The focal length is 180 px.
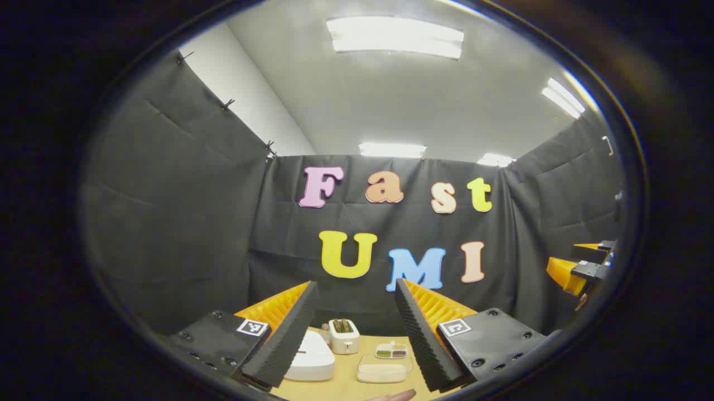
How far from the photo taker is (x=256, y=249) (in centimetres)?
110.8

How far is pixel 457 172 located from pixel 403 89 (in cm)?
191.4

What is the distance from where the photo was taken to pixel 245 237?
1.08m

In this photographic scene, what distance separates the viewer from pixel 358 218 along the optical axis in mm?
1129

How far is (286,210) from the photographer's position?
4.026 feet

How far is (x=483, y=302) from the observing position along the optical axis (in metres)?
0.70

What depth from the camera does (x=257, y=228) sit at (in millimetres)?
1173

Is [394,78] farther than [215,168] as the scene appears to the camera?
Yes

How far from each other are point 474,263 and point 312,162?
139.1 cm

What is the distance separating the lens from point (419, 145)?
3.05 meters

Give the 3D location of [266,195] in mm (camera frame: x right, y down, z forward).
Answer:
(-719, -76, 1286)

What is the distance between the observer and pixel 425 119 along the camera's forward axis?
2506 millimetres

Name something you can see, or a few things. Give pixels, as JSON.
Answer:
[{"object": "closed white rice cooker", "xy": [309, 356]}, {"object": "wooden table", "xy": [346, 384]}]

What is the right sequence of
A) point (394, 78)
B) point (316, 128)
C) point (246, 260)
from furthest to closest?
1. point (316, 128)
2. point (394, 78)
3. point (246, 260)

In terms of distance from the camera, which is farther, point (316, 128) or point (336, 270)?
point (316, 128)

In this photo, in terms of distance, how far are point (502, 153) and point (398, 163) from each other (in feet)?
10.04

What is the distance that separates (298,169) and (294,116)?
2345mm

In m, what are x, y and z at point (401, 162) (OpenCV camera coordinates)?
(0.319, -0.335, 1.214)
